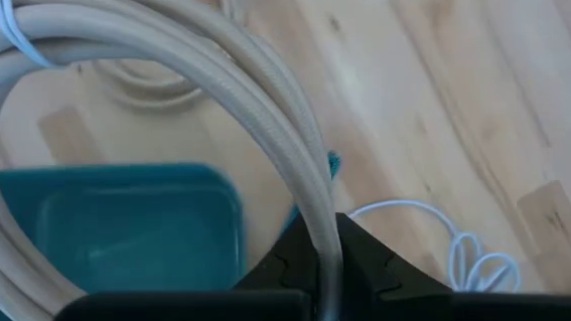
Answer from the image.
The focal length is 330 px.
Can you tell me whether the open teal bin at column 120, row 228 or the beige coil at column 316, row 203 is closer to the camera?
the beige coil
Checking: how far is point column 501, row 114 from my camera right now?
~11.5in
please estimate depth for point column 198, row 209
~11.6in
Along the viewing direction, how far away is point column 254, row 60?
~3.0in
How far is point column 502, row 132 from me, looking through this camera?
~11.5in
